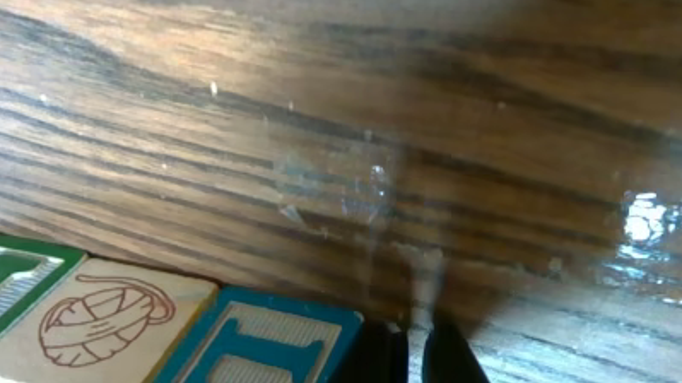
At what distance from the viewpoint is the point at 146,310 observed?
107mm

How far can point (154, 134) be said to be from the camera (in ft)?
0.307

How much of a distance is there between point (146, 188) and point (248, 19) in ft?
0.139

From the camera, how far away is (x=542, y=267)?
0.262ft

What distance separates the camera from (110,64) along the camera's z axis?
0.088 m

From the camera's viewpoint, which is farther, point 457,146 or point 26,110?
point 26,110

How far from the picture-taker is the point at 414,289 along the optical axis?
92 millimetres

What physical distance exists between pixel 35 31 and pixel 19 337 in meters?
0.053

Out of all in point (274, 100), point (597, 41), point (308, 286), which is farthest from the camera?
point (308, 286)

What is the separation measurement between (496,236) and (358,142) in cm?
2.4

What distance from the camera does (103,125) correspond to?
3.81 inches

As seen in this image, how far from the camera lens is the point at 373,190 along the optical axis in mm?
83

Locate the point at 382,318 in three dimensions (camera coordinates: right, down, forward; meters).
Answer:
(0.008, 0.022, 0.100)

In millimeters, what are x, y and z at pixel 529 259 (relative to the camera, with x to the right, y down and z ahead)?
(28, 10, 80)

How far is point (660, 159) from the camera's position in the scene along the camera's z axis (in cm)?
6.4

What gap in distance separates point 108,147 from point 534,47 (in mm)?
74

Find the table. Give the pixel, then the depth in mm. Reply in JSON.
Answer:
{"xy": [621, 50], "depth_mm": 58}

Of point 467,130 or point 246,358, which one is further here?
point 246,358
